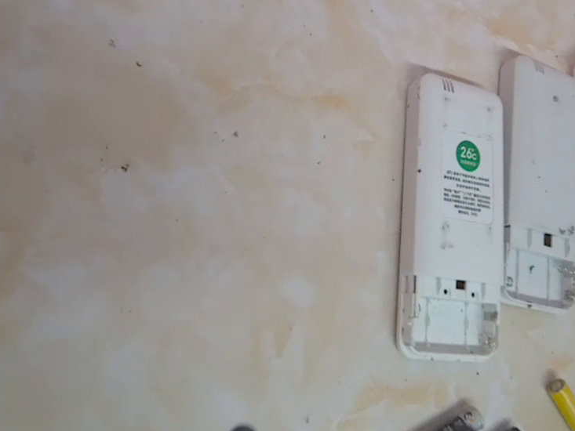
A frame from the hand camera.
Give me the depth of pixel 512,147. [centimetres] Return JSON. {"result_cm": 26.6}
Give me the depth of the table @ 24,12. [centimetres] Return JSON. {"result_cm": 21.2}
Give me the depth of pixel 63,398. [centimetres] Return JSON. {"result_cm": 20.5}
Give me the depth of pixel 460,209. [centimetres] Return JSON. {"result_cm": 24.8}
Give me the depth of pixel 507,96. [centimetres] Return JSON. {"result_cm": 27.7}
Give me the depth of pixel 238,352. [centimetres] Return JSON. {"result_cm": 22.6}
